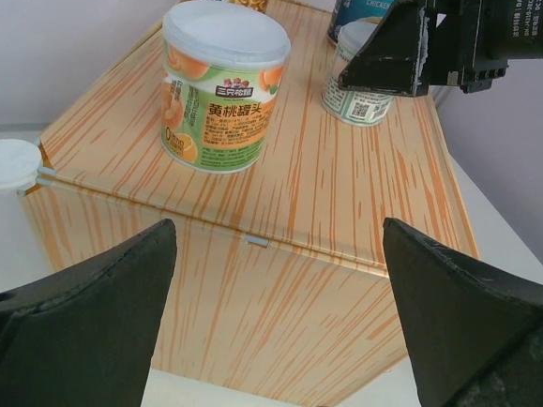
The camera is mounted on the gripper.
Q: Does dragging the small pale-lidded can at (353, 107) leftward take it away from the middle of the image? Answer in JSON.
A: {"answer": "no"}
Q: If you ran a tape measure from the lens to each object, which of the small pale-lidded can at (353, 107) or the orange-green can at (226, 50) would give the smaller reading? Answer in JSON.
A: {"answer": "the orange-green can"}
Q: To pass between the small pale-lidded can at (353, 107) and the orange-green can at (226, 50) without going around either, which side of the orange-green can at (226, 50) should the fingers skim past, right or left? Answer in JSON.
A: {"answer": "right"}
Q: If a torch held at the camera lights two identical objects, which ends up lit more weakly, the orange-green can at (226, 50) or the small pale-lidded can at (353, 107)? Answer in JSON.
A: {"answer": "the small pale-lidded can"}
